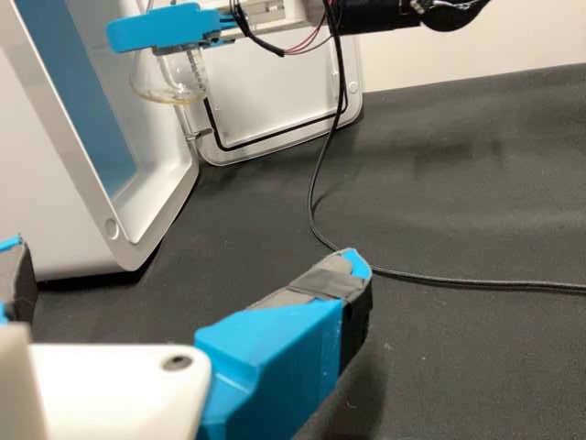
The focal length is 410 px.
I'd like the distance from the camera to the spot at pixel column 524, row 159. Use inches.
16.6 in.
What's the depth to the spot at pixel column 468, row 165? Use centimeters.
43.9 cm.
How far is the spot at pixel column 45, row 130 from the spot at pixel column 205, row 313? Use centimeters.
17.7 cm.
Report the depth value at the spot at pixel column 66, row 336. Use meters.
0.339 m.
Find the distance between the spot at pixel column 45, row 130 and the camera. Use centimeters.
29.6 cm.
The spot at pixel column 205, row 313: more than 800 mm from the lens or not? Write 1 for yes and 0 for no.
0
